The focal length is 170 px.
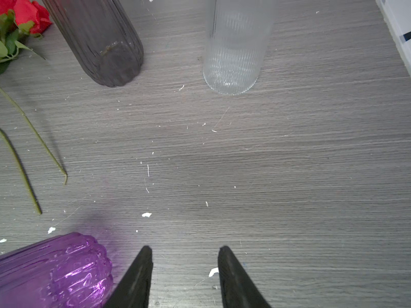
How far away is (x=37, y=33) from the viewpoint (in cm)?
30.9

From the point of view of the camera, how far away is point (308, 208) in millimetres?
219

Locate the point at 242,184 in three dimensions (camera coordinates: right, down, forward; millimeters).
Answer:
(46, 37, 230)

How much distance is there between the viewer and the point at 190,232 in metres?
0.215

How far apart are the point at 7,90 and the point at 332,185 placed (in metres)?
0.551

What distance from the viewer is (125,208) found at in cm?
22.5

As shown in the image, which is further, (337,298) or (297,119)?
(297,119)

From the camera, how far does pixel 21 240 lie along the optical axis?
218mm

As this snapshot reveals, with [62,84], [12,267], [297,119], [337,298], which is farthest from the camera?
[62,84]

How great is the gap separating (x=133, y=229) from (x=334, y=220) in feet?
0.797

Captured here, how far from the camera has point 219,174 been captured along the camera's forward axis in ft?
0.770

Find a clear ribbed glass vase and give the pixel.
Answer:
(234, 53)

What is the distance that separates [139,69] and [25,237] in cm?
28.8

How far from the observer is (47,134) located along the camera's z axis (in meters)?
0.262

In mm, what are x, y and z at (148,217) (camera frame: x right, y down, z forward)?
(-75, 77, 221)

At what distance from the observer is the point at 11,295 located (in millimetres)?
123

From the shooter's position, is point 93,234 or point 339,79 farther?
point 339,79

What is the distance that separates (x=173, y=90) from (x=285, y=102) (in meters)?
0.169
